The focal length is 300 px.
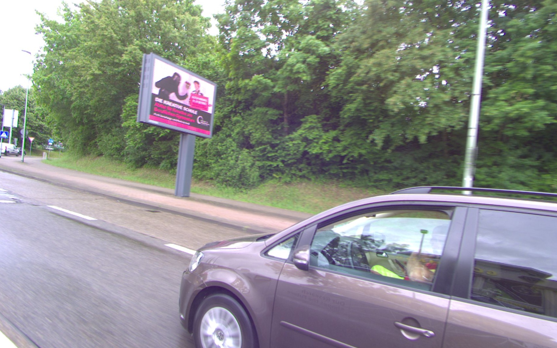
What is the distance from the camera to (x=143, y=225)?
7972 mm

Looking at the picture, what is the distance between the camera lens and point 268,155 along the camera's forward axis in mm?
18562

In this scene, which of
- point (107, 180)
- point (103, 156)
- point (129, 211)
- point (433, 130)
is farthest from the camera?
point (103, 156)

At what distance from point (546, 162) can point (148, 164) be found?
25.6 meters

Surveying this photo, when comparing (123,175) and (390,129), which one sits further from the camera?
(123,175)

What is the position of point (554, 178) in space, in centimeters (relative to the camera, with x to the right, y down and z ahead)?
(1034, 18, 1130)

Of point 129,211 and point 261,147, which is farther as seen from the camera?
point 261,147

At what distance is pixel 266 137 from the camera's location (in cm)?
1789

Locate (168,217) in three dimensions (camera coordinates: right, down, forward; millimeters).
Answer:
(-3468, 1330, 9621)

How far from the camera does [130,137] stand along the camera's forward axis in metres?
24.5

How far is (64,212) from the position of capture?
27.0ft

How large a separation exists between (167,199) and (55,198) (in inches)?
154

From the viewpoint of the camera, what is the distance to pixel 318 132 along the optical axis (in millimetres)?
15920

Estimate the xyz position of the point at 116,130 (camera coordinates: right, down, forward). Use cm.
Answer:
(-1295, -333, 2472)

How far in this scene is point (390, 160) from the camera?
51.4ft

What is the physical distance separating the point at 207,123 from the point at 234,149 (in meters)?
4.17

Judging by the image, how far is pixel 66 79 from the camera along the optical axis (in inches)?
1193

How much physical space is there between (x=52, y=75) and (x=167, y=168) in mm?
15605

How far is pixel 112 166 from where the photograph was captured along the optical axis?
92.5ft

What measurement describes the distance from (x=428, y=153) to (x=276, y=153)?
8.29 metres

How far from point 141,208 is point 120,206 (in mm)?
680

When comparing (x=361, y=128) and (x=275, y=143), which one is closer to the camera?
(x=361, y=128)

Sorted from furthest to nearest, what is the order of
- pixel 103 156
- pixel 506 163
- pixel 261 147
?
1. pixel 103 156
2. pixel 261 147
3. pixel 506 163
